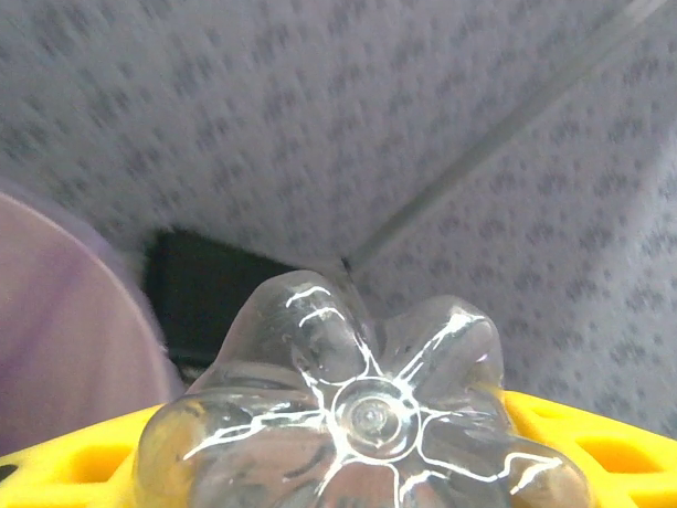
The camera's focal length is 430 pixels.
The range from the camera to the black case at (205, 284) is 59 cm.
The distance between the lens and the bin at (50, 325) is 27 cm.
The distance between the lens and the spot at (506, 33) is 59 cm.
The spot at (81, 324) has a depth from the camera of 26 cm.
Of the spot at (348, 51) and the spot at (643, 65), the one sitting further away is the spot at (643, 65).
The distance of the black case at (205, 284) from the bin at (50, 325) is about 32 cm.
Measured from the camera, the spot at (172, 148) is 51 cm away.
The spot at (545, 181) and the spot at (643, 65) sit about 22 cm from each other.
